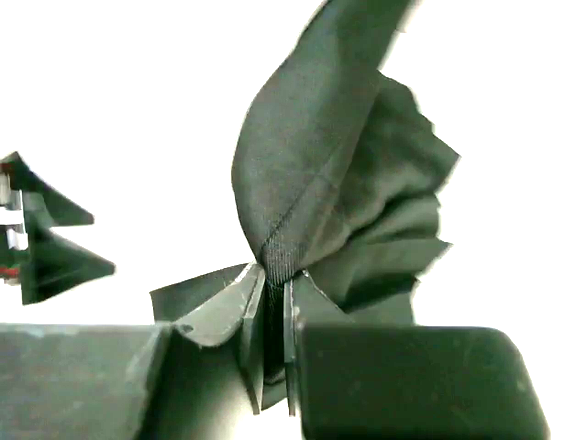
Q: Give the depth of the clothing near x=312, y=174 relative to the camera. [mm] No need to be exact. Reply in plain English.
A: Roughly 139 mm.
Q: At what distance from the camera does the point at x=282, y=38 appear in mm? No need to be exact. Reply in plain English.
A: Maybe 580 mm.
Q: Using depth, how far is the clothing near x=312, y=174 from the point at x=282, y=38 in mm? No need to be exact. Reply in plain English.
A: Straight line: 524 mm.
